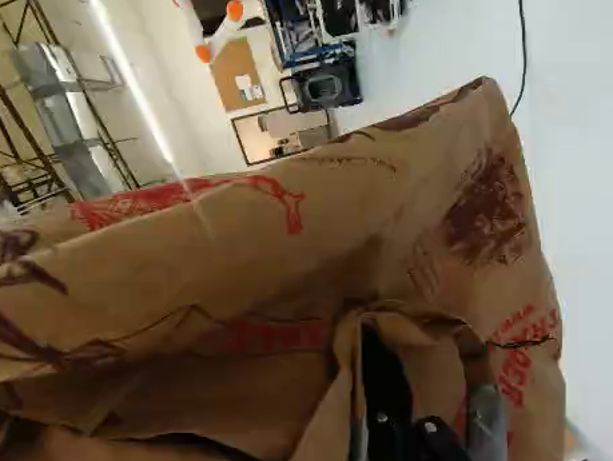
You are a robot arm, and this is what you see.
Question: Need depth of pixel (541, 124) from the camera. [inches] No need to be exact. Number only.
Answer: 44

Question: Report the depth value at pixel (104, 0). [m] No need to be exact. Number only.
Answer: 6.27

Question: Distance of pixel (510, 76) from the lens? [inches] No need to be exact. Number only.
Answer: 49

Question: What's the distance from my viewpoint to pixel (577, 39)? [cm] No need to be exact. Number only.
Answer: 90

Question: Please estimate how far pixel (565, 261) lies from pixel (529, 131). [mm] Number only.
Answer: 526

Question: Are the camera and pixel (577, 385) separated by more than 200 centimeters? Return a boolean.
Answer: False

